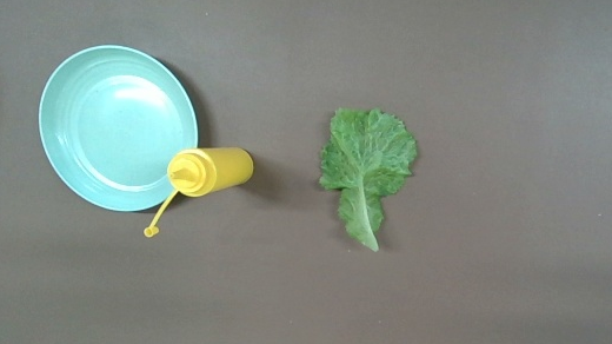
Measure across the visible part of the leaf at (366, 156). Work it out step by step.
Real size ≈ 13.9 cm
Opposite edges: (340, 217), (385, 114)
Apparent size = √((385 − 340)² + (217 − 114)²) = 112 px
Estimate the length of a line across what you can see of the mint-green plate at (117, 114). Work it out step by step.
Real size ≈ 19.8 cm
Opposite edges: (79, 194), (151, 56)
Apparent size = √((151 − 79)² + (194 − 56)²) = 156 px
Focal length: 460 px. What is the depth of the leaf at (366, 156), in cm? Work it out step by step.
Depth = focal length × real size / apparent size = 460 × 13.9 / 112 = 57.1 cm
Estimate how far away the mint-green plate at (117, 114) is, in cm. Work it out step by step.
Depth = focal length × real size / apparent size = 460 × 19.8 / 156 = 58.4 cm
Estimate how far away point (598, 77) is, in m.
0.541
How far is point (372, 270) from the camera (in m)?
0.603
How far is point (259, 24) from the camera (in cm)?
54.6
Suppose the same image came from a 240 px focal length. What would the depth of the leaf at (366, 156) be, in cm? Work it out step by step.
Depth = focal length × real size / apparent size = 240 × 13.9 / 112 = 29.8 cm
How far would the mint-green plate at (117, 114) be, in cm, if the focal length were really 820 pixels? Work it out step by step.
Depth = focal length × real size / apparent size = 820 × 19.8 / 156 = 104.1 cm
